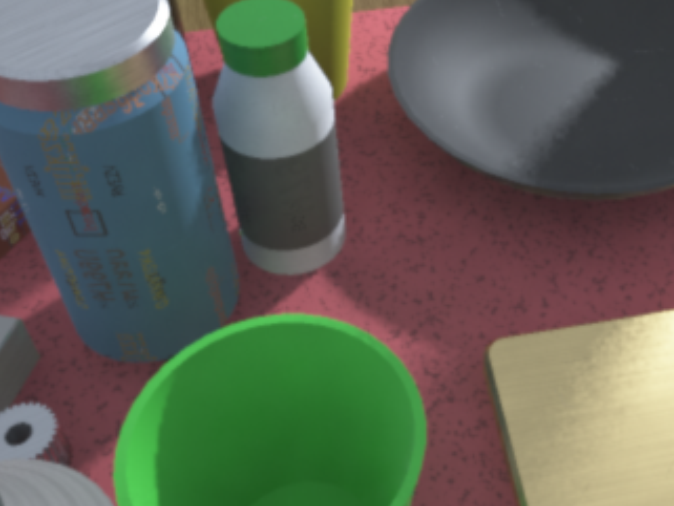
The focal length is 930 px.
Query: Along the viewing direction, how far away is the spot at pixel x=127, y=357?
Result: 14.5 inches
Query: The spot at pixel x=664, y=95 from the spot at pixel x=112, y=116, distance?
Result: 11.2 inches
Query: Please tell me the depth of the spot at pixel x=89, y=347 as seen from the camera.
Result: 15.1 inches
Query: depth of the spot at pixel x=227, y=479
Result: 12.4 inches
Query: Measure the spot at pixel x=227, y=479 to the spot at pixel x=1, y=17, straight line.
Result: 6.1 inches
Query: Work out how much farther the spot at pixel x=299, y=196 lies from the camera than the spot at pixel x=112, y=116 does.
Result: 3.1 inches
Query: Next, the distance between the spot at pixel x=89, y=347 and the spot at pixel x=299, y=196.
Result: 3.9 inches
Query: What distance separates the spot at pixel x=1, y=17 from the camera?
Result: 11.4 inches
